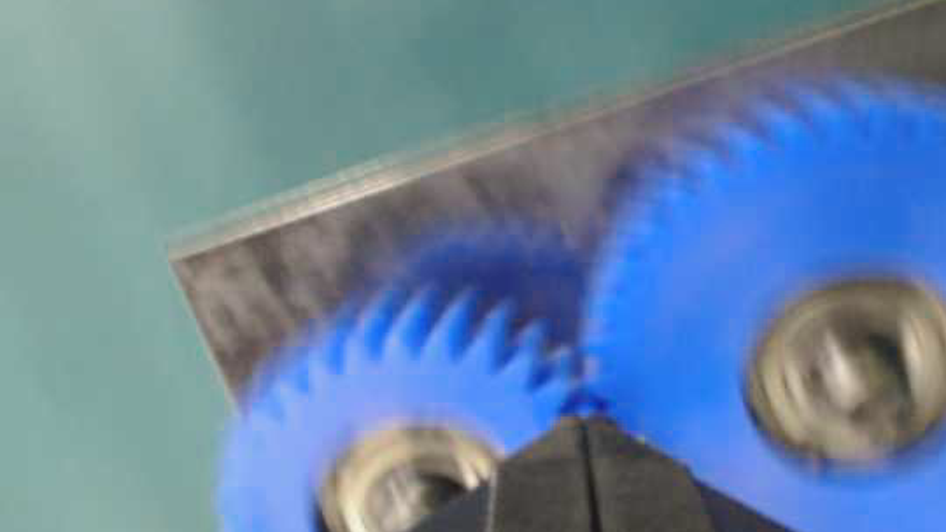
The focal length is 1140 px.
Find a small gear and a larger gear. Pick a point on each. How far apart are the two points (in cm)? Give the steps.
Small gear: at (395, 464), depth: about 17.4 cm
Larger gear: at (859, 359), depth: about 16.7 cm
Gap across the image: about 7.1 cm
Depth gap = 17.4 - 16.7 = 0.7 cm
Distance = sqrt(gap across the image^2 + depth gap^2) = sqrt(7.1^2 + 0.7^2) = 7.1 cm
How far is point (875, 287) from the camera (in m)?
0.17
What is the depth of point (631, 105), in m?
0.20
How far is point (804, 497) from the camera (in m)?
0.18
